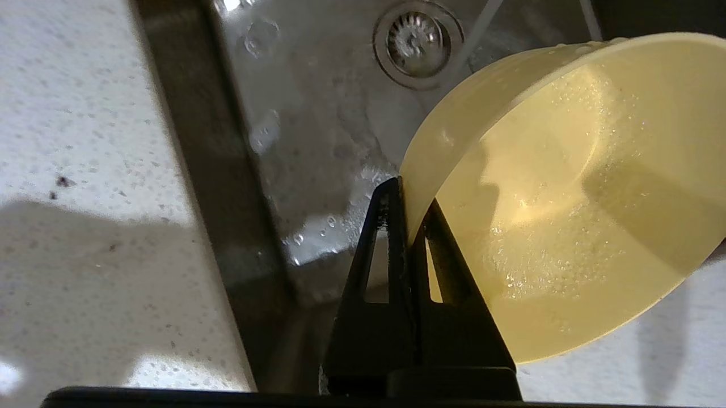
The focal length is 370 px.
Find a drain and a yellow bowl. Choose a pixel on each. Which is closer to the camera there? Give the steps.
Drain: pixel (417, 34), depth ~ 46.6 cm
Yellow bowl: pixel (565, 153), depth ~ 16.1 cm
Comparison: 16.1 < 46.6
Closer: yellow bowl
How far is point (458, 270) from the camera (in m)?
0.094
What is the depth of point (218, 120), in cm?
34.4
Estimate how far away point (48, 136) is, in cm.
20.9
